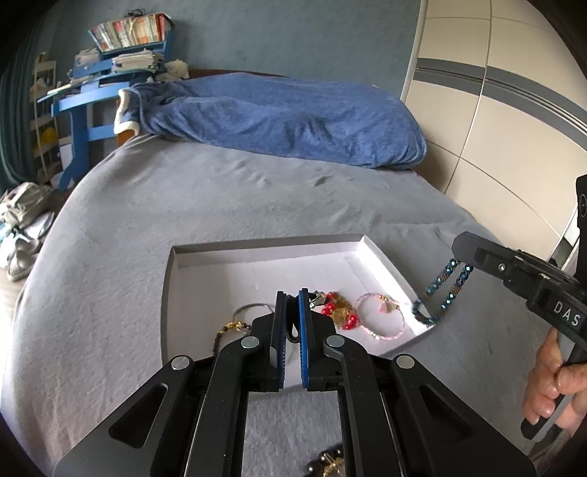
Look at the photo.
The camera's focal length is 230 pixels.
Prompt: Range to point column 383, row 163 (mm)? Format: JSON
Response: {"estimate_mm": 876}

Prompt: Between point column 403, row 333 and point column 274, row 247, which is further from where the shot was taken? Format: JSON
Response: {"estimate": "point column 274, row 247"}

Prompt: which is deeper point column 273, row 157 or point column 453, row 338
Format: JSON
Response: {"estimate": "point column 273, row 157"}

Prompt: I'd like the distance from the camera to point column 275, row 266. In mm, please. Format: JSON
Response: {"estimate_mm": 311}

